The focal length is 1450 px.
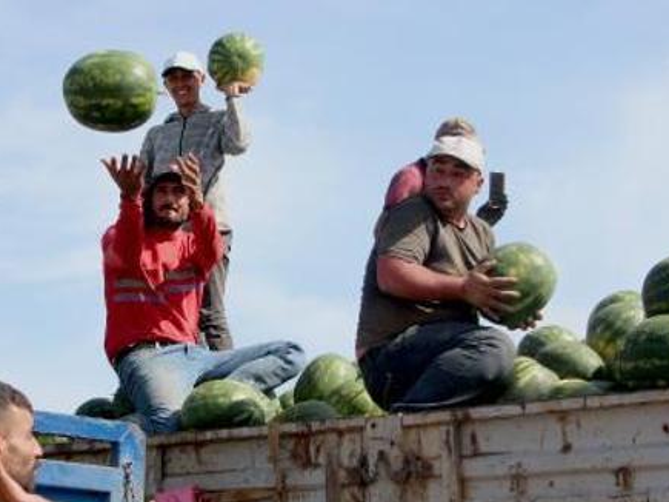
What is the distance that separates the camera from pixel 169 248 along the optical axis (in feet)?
25.6

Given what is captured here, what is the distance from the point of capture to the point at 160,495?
22.4 feet

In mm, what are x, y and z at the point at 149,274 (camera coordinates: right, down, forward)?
(-984, 127, 7680)

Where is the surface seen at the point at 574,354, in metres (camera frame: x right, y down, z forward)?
(1.26, 0.55, 7.69)

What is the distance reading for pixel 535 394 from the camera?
6727 millimetres

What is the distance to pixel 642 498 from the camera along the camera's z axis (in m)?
5.49

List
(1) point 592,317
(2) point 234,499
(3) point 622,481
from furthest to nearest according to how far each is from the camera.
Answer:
(1) point 592,317 > (2) point 234,499 > (3) point 622,481

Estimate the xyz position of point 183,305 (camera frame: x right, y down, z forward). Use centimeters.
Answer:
(-82, 30, 781)

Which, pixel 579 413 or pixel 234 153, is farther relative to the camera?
pixel 234 153

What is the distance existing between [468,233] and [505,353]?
82 centimetres

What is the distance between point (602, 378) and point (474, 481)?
64.6 inches

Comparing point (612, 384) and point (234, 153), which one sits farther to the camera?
point (234, 153)

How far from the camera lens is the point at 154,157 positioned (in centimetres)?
864

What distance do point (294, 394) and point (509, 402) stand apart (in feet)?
6.92

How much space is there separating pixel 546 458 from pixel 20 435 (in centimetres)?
263

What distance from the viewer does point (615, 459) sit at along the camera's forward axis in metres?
5.56

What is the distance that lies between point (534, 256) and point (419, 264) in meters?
0.81

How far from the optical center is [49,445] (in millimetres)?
7413

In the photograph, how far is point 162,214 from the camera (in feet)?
25.5

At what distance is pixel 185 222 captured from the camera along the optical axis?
7996 millimetres

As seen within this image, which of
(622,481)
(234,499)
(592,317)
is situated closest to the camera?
(622,481)

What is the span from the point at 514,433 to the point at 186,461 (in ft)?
5.92

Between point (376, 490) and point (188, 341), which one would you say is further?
point (188, 341)
